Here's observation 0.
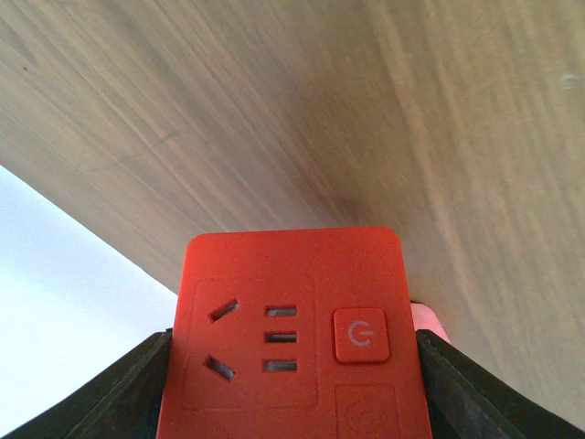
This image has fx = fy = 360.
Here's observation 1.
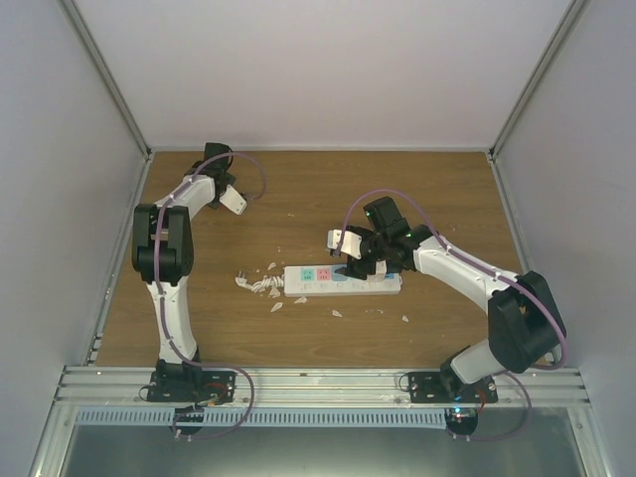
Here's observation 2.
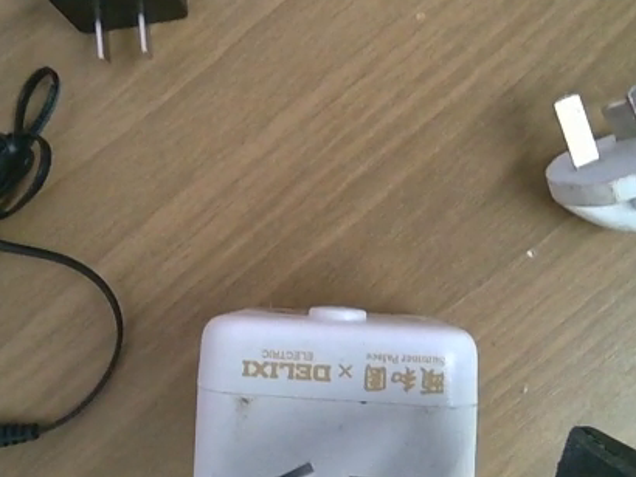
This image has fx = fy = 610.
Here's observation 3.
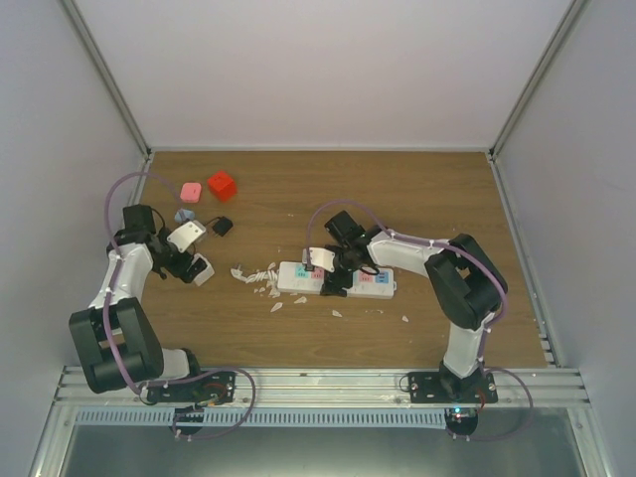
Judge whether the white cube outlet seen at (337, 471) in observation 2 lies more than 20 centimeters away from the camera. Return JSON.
{"result": false}

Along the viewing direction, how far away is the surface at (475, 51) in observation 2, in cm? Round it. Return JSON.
{"result_cm": 18}

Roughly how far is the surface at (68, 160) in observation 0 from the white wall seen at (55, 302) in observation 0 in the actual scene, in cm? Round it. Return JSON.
{"result_cm": 12}

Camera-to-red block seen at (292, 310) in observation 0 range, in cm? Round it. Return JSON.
{"result_cm": 9}

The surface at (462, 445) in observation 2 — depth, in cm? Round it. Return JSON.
{"result_cm": 12}

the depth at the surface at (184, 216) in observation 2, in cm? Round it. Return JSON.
{"result_cm": 18}

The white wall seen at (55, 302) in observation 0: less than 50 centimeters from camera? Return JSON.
{"result": true}

